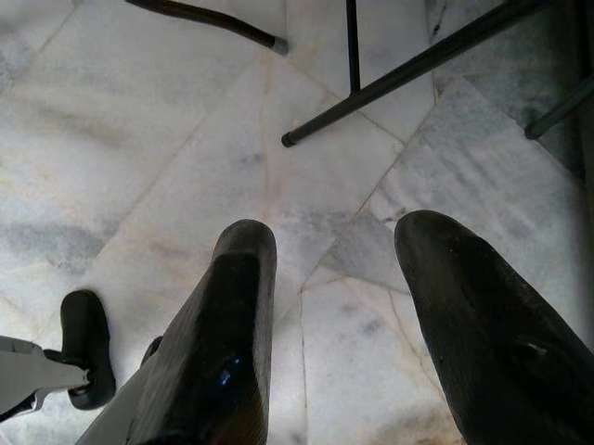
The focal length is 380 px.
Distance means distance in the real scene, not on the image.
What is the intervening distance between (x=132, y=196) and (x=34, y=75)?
28.9cm

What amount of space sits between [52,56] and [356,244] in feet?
2.112

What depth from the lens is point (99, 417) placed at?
0.155 m

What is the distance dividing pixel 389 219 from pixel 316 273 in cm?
15.8

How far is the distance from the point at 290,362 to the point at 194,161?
1.255 ft

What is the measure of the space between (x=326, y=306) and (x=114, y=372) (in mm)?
376

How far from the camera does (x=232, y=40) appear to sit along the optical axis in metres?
0.669

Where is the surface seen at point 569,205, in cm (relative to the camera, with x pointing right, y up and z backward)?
(47.6, 2.5, -65.1)

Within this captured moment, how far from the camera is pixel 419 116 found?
661 millimetres

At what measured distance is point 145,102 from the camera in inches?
26.13

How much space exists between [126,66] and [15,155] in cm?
25.4

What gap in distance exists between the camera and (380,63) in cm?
66.7

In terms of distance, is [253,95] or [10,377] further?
[253,95]

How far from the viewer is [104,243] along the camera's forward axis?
2.121 ft

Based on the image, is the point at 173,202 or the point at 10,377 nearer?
the point at 10,377

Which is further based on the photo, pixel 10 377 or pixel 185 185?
pixel 185 185

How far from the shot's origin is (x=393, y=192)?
650mm

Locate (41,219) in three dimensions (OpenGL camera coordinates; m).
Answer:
(-0.450, 0.000, -0.653)

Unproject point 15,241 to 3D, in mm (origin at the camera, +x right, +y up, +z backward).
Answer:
(-495, -39, -652)

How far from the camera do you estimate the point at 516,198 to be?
65.1 centimetres

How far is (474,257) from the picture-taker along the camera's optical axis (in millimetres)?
72
